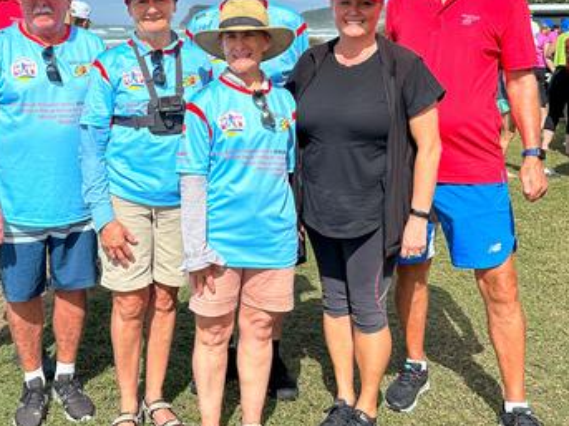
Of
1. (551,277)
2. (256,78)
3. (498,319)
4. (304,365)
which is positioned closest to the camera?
(256,78)

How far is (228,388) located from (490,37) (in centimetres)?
211

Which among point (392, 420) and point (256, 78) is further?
point (392, 420)

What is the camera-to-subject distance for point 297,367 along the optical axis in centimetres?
424

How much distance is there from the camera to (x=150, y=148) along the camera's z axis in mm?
2992

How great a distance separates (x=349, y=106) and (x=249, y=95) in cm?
40

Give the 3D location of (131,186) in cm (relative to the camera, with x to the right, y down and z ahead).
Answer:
(-62, -11, 304)

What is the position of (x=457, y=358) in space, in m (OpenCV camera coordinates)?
(0.96, 0.82, 4.40)

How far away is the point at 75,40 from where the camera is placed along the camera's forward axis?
10.4ft

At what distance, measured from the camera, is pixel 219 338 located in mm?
3098

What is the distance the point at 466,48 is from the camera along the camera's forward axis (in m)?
3.23

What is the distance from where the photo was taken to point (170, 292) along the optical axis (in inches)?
129

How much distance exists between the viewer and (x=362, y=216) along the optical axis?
10.1 ft

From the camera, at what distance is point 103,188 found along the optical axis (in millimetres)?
3003

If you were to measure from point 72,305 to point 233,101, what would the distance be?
1.35 m

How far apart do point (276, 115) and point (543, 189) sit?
1.26 meters

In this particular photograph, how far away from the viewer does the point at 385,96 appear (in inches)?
117

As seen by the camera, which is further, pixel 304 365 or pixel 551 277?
pixel 551 277

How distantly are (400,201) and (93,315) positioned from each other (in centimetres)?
256

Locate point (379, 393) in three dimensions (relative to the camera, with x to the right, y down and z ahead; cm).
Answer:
(45, 87, 374)

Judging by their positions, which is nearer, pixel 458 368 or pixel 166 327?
pixel 166 327

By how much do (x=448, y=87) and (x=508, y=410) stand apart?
1.47m

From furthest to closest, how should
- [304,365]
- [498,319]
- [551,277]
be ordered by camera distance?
[551,277] → [304,365] → [498,319]
